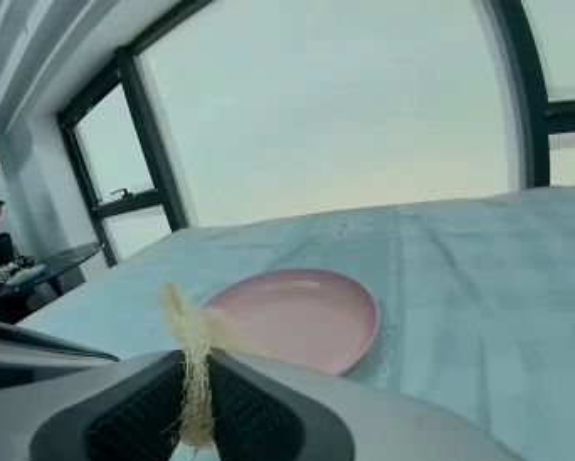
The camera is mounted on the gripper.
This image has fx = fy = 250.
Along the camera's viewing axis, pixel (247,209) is 129.8 centimeters out.
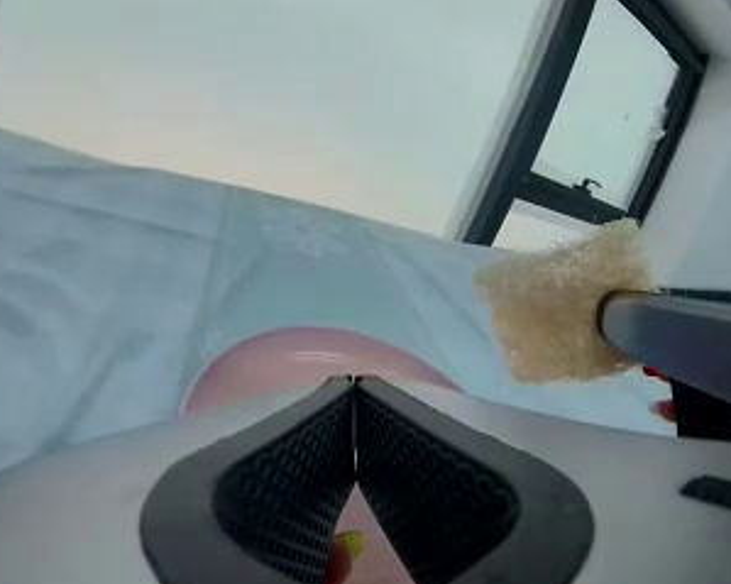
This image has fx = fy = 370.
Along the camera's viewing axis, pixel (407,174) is 109.5 centimeters out.
